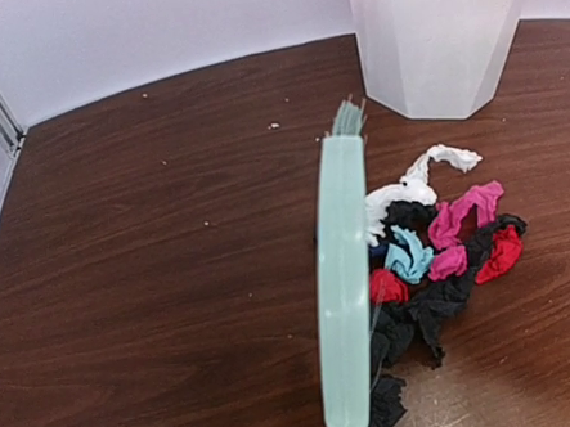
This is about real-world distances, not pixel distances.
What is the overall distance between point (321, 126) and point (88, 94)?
372 mm

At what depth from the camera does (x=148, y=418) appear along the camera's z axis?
289 millimetres

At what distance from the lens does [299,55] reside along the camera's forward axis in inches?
22.35

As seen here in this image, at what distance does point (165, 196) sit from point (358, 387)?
1.248 feet

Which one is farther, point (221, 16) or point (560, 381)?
point (221, 16)

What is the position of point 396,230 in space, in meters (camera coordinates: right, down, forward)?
(0.088, 0.013, 0.333)

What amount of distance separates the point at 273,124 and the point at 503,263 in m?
0.285

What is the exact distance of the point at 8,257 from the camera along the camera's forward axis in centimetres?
42.1

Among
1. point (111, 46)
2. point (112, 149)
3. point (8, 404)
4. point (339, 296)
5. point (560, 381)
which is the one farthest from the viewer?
point (111, 46)

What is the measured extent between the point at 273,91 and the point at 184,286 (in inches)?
10.70

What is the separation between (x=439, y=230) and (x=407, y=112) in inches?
6.56

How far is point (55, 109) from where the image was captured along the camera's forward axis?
60.1 cm

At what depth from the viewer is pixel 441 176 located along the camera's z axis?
1.285 ft

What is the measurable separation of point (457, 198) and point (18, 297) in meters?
0.441

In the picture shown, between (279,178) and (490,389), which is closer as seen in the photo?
(490,389)

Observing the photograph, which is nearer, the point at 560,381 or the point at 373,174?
the point at 560,381

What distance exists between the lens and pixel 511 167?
1.270 ft

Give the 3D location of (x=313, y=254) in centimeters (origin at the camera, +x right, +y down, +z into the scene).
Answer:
(2.4, 3.4, 35.8)

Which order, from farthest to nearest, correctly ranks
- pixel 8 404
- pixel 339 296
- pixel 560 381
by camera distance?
pixel 8 404, pixel 560 381, pixel 339 296

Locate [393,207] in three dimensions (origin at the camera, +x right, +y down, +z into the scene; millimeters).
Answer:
(90, -5, 356)

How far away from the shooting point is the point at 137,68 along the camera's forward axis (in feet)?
1.925

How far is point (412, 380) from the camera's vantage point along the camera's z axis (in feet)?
0.908

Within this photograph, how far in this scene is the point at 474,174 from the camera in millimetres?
388
